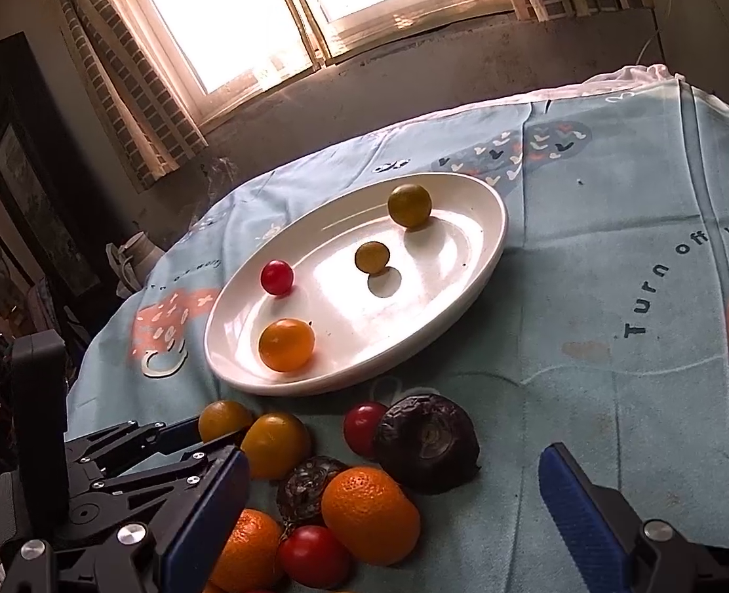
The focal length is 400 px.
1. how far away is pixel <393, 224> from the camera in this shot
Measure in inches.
14.4 inches
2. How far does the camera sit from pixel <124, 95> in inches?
40.1 inches
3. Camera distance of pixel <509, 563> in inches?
4.9 inches
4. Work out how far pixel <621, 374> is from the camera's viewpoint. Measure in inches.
6.3 inches
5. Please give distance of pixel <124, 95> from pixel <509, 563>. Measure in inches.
56.9 inches
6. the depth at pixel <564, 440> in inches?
6.0 inches
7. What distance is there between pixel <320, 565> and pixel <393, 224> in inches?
11.4 inches
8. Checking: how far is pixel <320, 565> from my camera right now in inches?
5.7 inches
